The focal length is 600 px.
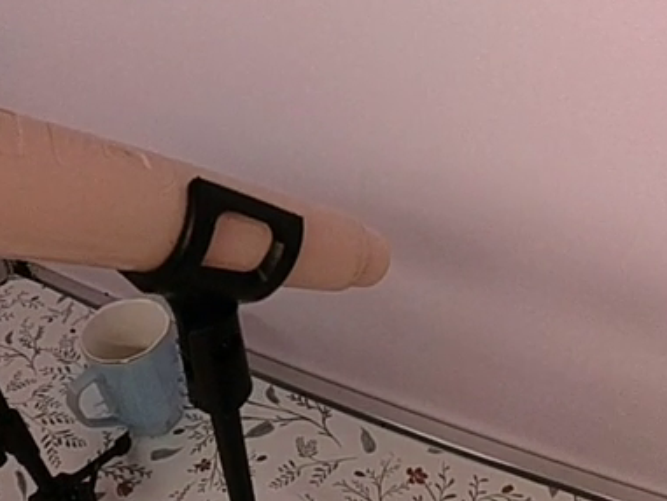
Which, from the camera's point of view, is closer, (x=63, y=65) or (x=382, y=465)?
(x=382, y=465)

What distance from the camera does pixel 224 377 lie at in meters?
0.199

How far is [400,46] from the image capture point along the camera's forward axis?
1.287 ft

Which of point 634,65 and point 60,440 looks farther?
point 60,440

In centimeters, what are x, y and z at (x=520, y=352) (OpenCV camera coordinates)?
(15.3, 8.2, 46.5)

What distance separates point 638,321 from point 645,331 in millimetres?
10

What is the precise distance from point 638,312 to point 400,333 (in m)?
0.208

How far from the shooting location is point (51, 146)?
0.402ft

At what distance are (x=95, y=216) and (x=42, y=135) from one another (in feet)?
0.075

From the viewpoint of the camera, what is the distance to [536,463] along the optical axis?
489 millimetres

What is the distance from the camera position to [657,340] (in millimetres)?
396

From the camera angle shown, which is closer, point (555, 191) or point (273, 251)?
point (273, 251)

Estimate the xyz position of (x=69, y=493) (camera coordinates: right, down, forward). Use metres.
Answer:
(-0.198, 0.175, 0.387)

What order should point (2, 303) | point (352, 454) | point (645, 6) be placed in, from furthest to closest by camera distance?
1. point (2, 303)
2. point (352, 454)
3. point (645, 6)

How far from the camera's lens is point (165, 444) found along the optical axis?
51.4 centimetres

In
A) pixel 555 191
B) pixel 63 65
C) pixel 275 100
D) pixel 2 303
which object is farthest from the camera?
pixel 2 303

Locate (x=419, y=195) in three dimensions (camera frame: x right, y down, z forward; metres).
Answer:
(0.064, -0.041, 0.443)

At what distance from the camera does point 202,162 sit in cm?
53.6

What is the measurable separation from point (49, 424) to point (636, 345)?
1.761 feet

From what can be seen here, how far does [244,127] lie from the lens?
49.2 centimetres

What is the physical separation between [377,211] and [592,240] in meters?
0.167

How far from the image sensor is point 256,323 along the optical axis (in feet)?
2.003

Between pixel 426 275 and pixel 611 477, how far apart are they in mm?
258
